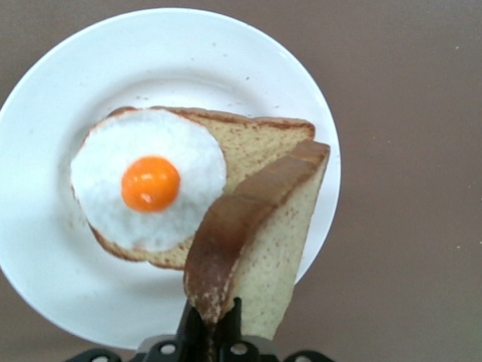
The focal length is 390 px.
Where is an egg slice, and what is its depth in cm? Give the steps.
Position in the image: (152, 184)
Edge pixels: (103, 237), (185, 119)
Span in pixels = sqrt((185 - 103)^2 + (237 - 119)^2) = 144 px
Actual span ≈ 9.0 cm
Distance = focal length * actual span / span in pixels = 390 * 9.0 / 144 = 24.4 cm
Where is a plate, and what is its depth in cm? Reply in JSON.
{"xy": [28, 239], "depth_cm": 24.1}
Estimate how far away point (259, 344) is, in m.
0.13
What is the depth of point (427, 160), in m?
0.33
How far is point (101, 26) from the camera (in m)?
0.22
